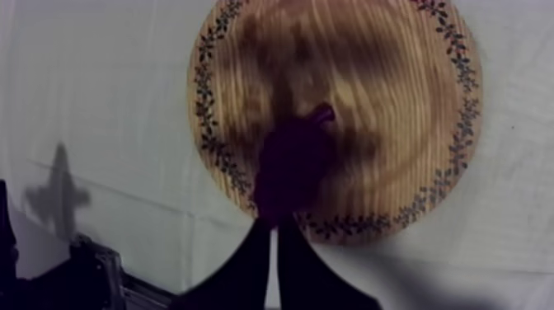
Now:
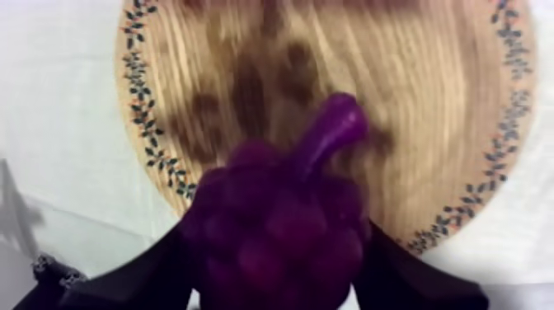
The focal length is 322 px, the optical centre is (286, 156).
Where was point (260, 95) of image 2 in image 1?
[290, 101]
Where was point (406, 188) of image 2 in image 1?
[390, 171]
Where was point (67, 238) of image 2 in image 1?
[109, 217]
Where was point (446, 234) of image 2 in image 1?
[423, 210]
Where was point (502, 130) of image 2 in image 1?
[460, 128]
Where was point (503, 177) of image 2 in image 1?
[464, 165]
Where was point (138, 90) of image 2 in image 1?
[203, 91]
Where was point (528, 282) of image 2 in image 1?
[501, 267]
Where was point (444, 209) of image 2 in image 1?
[421, 189]
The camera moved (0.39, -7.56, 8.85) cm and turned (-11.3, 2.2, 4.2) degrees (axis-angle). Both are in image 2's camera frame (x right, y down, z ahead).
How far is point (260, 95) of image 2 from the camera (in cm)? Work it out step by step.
Same point in image 1: (290, 101)
Lens distortion: small
Corrected for the turn = (290, 101) rotated by (11.3, -2.2, -4.2) degrees = (271, 33)
Disparity in y = 33 - 95 = -62 px
Pixels from centre = 33 - 156 = -123 px
Depth = (focal length × move down - pixels from centre × move ahead) / disparity = (322 × (-7.56) - (-123) × 8.85) / (-62) = (-2434.32 - (-1088.55)) / (-62) = -1345.77 / (-62) = 21.7 cm
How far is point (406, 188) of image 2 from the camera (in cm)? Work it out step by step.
Same point in image 1: (390, 171)
Lens distortion: too large to triangulate
Depth by eye ≈ 21.9 cm
